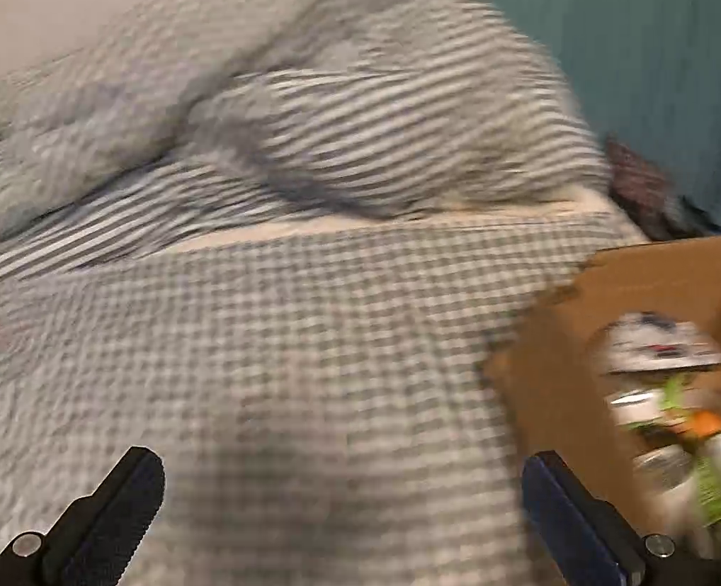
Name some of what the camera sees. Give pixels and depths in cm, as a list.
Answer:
- checked bedcover (287, 354): 41.1 cm

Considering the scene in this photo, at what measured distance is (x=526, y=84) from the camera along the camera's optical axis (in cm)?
51.1

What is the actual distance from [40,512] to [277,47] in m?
0.538

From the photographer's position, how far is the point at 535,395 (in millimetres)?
294

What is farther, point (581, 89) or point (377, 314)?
point (581, 89)

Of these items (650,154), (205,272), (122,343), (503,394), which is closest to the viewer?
(503,394)

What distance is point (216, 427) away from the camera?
0.353m

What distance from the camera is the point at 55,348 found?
0.419 meters

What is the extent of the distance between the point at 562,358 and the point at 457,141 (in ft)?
1.082

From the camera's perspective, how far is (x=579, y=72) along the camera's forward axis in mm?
1395

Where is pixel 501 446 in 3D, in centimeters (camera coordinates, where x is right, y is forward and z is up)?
(11.9, 33.4, -12.6)

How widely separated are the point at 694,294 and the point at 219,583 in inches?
18.70

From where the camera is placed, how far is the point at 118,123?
16.25 inches

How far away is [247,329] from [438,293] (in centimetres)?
20.4

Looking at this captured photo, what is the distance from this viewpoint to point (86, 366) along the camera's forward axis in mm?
400

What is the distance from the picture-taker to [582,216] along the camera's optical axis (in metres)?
0.550

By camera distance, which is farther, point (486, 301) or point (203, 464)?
point (486, 301)

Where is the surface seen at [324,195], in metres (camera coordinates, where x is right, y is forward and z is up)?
(-0.044, 0.539, 0.123)
